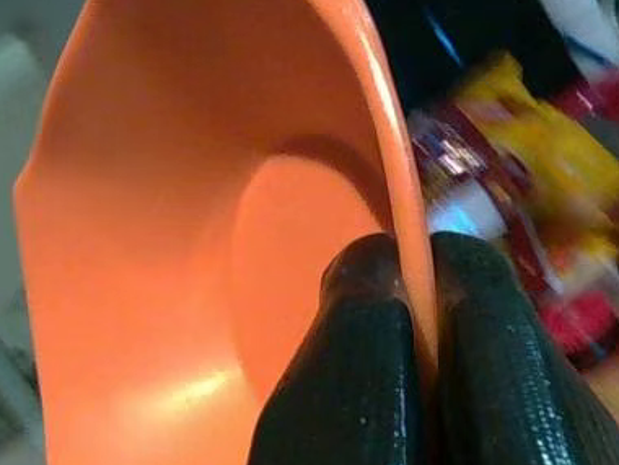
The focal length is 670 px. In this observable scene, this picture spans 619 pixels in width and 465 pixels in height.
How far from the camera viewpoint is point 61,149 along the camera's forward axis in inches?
8.37

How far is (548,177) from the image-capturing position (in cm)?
50.0

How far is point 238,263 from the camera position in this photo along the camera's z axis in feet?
0.644

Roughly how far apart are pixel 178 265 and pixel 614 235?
1.291 feet

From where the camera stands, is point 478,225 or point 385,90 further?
point 478,225

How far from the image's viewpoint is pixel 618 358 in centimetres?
44.1

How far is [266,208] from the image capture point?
18.2 cm

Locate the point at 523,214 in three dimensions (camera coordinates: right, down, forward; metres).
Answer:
(0.162, -0.013, 0.490)

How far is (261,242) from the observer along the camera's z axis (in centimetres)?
18.5

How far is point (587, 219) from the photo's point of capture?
0.501 meters

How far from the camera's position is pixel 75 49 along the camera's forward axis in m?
0.189

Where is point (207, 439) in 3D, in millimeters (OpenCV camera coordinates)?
(-29, 59, 193)

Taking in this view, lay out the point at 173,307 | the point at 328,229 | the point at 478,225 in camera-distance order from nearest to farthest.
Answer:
1. the point at 328,229
2. the point at 173,307
3. the point at 478,225

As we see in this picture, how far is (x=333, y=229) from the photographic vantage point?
151 mm

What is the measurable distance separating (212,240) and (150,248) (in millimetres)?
24

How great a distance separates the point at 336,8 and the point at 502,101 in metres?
0.441

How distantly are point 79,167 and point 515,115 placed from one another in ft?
1.211

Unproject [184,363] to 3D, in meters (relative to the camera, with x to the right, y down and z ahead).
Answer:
(-0.038, 0.040, 0.208)

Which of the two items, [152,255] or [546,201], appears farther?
[546,201]

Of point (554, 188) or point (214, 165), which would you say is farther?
point (554, 188)

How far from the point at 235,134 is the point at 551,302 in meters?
0.374

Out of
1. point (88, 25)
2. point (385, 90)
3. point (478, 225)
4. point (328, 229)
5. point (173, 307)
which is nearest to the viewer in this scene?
point (385, 90)
